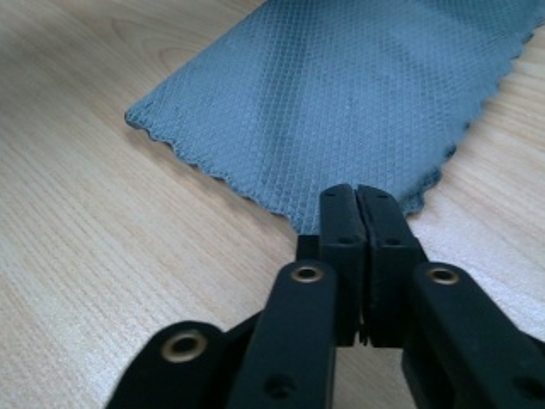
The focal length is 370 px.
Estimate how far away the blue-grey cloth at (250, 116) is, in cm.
14.9
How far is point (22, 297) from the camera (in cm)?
11.9
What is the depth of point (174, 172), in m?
0.140
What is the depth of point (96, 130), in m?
0.156
